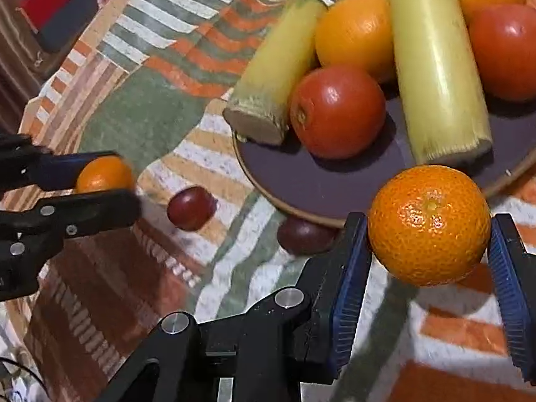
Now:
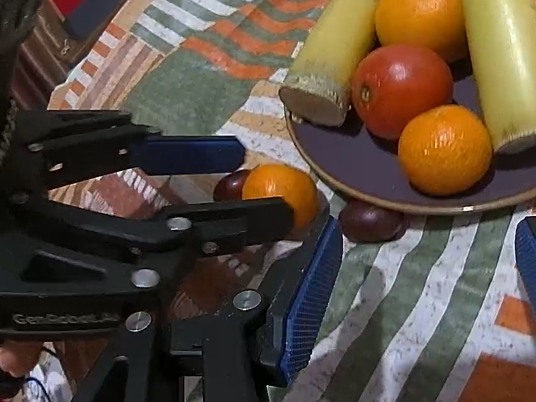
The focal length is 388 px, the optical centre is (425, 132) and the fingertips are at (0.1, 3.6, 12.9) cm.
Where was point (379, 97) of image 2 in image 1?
[313, 118]
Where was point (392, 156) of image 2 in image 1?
[328, 174]
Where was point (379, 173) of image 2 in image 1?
[315, 191]
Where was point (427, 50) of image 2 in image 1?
[360, 71]
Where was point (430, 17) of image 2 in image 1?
[363, 38]
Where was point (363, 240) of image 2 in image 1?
[300, 253]
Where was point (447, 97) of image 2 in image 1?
[380, 116]
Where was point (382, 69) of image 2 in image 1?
[316, 91]
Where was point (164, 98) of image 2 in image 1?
[125, 117]
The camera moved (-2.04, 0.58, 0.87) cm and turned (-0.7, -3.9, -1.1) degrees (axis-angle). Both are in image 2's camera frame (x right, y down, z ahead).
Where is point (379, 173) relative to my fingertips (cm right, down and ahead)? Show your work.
Match in image 1: (315, 191)
Lens distortion: too large to triangulate
Depth by eye ≈ 17.1 cm
Right of the camera = (x − centre x) × depth / focal length = (379 − 425) × 17.1 / 388 = -2.0 cm
Down from the camera = (y − centre y) × depth / focal length = (173 − 132) × 17.1 / 388 = 1.8 cm
From the fingertips = (right, down, depth) − fingertips = (-2.0, 1.8, 17.1) − (0.1, 3.6, 12.9) = (-2.1, -1.8, 4.2) cm
If I closed now, would that point be between the fingertips? no
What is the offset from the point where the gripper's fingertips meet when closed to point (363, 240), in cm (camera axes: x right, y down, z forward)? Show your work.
Match in image 1: (300, 253)
Lens distortion: too large to triangulate
Depth by eye ≈ 15.9 cm
Right of the camera ≈ -2.7 cm
Down from the camera ≈ 4.6 cm
From the fingertips = (right, down, depth) − fingertips = (-2.7, 4.6, 15.9) − (0.1, 3.6, 12.9) = (-2.8, 1.0, 3.0) cm
If I closed now, would that point be between the fingertips? no
